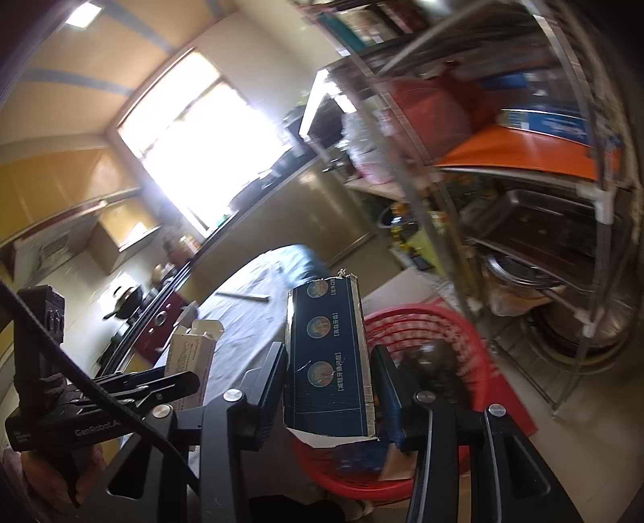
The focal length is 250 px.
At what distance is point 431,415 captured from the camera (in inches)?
2.57

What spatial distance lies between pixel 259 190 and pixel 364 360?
71.48 inches

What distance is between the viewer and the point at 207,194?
2.09 m

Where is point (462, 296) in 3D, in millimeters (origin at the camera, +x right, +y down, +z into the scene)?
(350, 34, 564)

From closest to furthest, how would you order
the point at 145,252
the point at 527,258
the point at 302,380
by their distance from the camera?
1. the point at 302,380
2. the point at 527,258
3. the point at 145,252

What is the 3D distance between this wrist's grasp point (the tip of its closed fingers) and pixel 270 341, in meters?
0.22

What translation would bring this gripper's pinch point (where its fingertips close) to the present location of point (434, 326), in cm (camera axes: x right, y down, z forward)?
(13.4, 1.7, 15.4)

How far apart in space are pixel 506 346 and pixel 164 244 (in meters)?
2.61

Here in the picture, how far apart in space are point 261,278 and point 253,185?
129.8 cm

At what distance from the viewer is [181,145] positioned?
1819mm

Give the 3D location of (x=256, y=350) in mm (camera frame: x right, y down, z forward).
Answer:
(-101, 98, 347)

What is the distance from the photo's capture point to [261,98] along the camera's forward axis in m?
1.71

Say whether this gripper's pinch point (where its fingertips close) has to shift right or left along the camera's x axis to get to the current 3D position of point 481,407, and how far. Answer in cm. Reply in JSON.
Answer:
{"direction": "right", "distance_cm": 12.8}

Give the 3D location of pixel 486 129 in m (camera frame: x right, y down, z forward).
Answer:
(0.295, -0.283, 0.318)

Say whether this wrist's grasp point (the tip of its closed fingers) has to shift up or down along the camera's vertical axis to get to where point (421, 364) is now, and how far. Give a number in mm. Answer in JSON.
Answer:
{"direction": "down", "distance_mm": 60}

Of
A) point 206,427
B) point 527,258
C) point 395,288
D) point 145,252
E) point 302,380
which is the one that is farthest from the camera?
point 145,252

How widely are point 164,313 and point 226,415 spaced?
4.755 ft

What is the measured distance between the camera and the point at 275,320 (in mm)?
376

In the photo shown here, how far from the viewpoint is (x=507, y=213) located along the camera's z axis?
403 mm

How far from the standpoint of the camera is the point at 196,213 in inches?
84.92

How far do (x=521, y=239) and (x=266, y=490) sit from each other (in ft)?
1.86

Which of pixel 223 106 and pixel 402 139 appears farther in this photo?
pixel 223 106

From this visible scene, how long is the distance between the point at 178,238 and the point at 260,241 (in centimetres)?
106.0

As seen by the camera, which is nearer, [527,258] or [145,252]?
[527,258]

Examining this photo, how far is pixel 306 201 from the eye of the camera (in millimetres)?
1622

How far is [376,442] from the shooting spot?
24.6cm

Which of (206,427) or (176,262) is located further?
(176,262)
